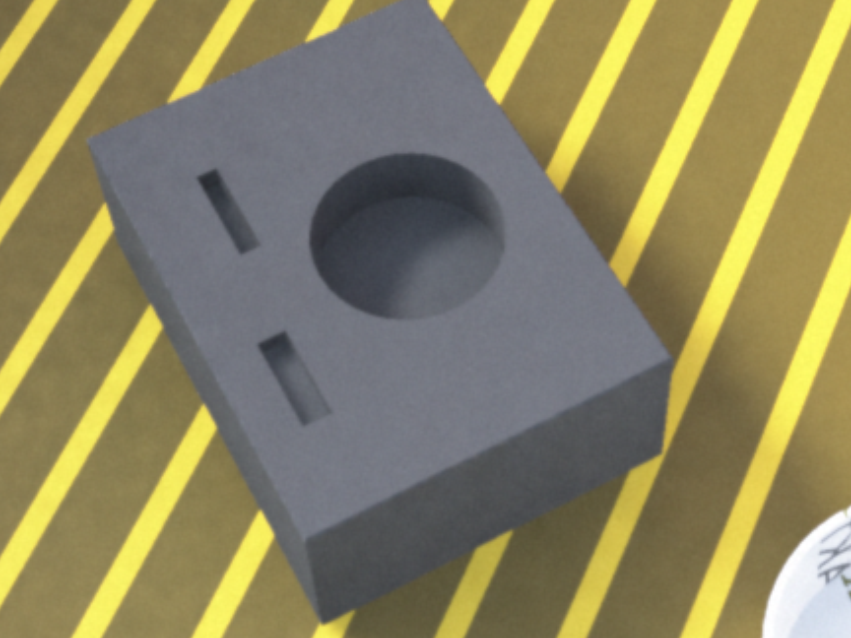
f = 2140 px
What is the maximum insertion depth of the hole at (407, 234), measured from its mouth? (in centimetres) ~2 centimetres
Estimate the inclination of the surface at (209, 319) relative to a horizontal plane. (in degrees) ~0°
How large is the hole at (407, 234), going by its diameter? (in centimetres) ~4 centimetres
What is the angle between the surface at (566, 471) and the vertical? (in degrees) ~0°
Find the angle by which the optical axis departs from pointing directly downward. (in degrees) ~30°
